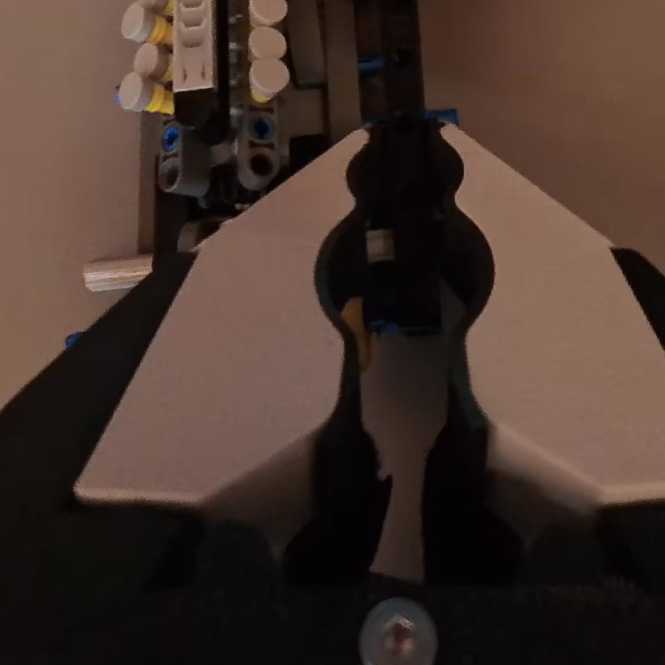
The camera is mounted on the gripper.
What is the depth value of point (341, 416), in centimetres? 7.6 centimetres
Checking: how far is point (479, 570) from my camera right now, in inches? 5.9 inches
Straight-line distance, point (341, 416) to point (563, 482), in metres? 0.024 metres
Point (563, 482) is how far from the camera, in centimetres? 6.8 centimetres
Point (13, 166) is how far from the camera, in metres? 0.178 metres
